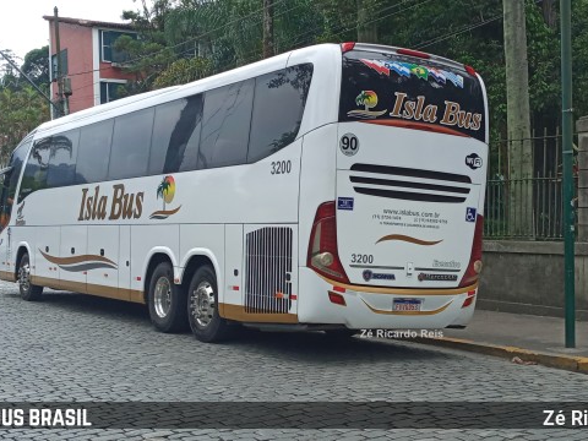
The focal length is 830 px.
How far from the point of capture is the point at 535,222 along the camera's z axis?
45.2ft

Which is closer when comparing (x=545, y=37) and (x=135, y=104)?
(x=135, y=104)

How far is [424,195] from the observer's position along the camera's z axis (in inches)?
394

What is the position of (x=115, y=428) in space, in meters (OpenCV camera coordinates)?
(-1.40, 1.64, 6.56)

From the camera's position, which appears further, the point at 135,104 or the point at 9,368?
the point at 135,104

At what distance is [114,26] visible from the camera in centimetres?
4823

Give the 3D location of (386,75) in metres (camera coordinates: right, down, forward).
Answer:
(1.09, -1.71, 9.82)

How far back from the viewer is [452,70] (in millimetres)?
10522

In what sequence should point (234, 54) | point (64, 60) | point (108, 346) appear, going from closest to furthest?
1. point (108, 346)
2. point (234, 54)
3. point (64, 60)

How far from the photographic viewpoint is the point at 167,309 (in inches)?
491

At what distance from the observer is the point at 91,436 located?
6335mm

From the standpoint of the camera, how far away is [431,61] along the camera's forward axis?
1038 cm

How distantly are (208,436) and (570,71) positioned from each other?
6.64m

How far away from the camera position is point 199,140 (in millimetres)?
11764

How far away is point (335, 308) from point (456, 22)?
16.6 meters

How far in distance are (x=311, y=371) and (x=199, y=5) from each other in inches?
969

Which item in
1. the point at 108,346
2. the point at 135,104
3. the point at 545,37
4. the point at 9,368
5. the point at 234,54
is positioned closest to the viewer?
the point at 9,368

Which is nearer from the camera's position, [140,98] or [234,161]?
[234,161]

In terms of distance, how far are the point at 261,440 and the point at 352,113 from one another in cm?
446

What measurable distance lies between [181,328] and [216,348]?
1586 millimetres

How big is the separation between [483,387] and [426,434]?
210 cm

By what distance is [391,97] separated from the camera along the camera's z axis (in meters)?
9.80

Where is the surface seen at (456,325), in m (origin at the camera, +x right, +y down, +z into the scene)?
(2.03, 1.31, 10.42)
